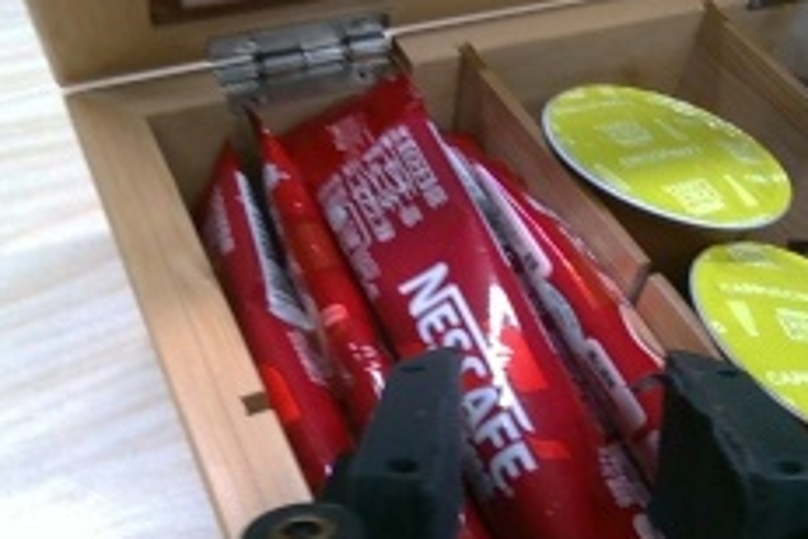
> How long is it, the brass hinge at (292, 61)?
36mm.
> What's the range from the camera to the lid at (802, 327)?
134mm.
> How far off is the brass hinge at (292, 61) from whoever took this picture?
151mm.
